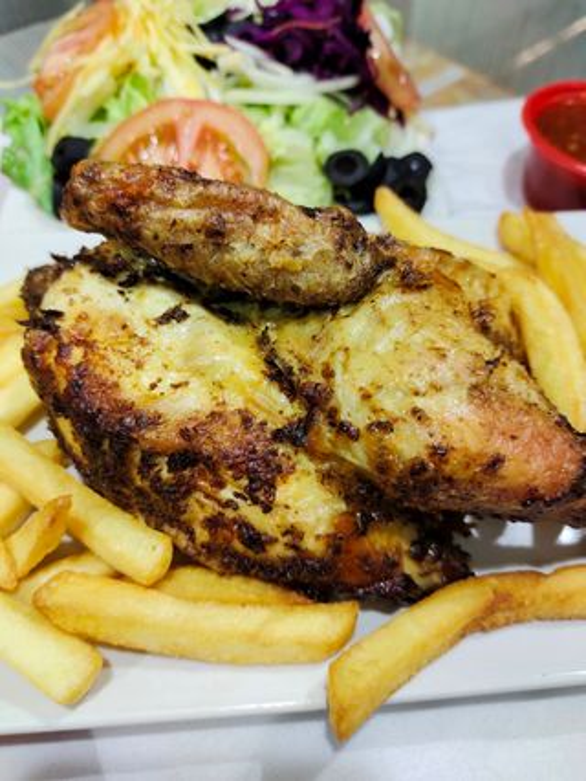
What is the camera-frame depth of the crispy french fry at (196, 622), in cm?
14.2
